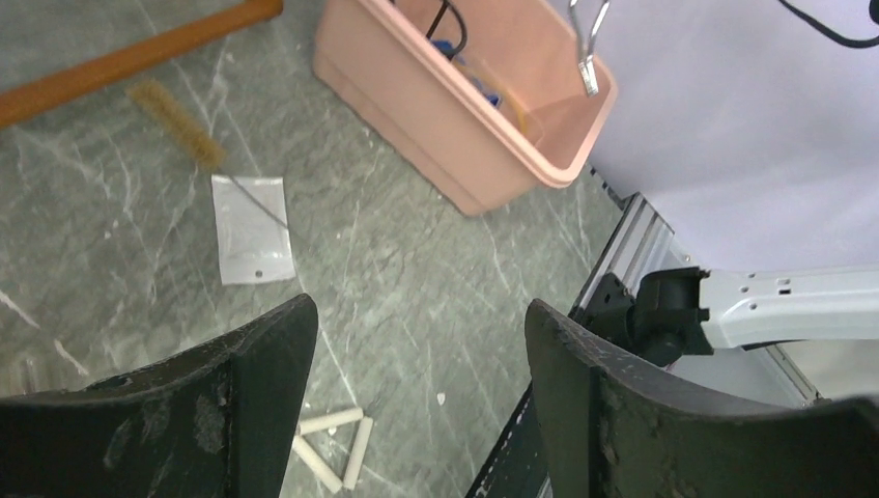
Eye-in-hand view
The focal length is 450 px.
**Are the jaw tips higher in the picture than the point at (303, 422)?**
Yes.

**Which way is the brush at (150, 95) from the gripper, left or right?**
Left.

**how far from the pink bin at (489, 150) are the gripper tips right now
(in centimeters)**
28.5cm.

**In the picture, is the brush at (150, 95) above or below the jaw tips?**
Above.

